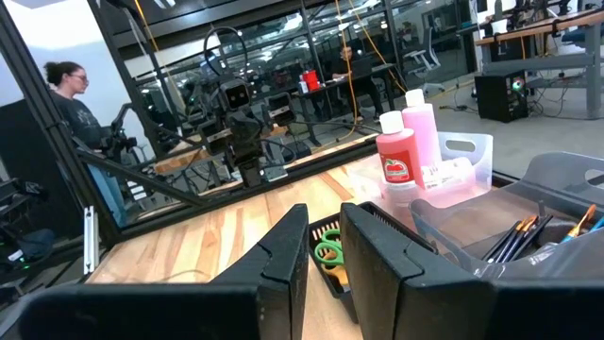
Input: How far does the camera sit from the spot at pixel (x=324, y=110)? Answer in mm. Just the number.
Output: 4443
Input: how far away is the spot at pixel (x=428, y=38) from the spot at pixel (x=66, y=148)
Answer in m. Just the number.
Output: 4.771
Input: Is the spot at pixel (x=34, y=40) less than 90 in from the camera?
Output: no
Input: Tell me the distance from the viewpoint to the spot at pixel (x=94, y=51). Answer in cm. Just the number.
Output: 289.0
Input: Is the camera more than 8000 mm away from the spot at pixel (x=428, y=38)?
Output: no
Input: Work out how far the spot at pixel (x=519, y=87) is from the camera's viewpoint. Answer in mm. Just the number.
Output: 3160
